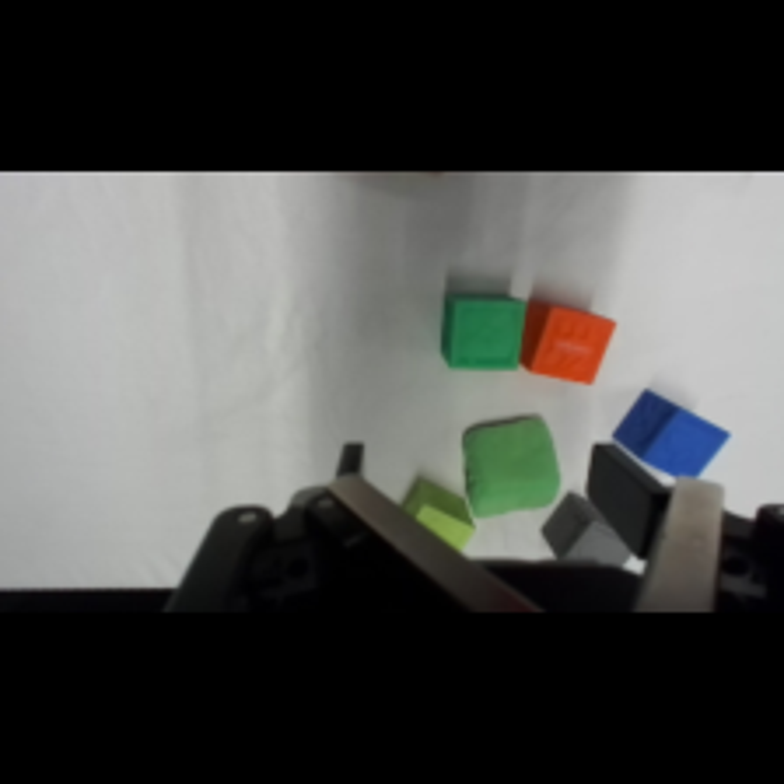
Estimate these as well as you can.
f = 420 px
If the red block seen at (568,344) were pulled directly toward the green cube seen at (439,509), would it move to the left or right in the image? left
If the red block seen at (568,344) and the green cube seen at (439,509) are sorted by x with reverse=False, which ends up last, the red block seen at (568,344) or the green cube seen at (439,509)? the red block
